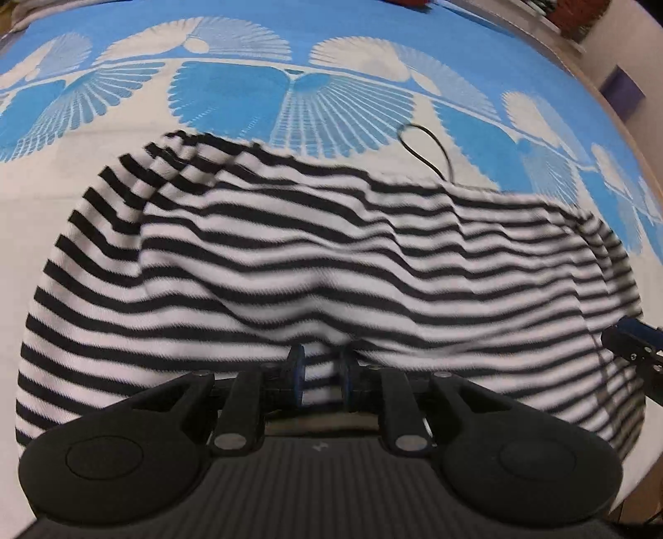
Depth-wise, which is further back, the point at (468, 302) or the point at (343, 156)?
point at (343, 156)
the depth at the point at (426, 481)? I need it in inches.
1.9
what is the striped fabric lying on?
the striped fabric is lying on a blue and white patterned cloth.
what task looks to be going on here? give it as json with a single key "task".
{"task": "handling a striped piece of fabric, maybe to fold or straighten it"}
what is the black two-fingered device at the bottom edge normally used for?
it's a gripper, used for grasping and moving objects.
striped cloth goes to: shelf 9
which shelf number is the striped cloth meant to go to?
shelf 9
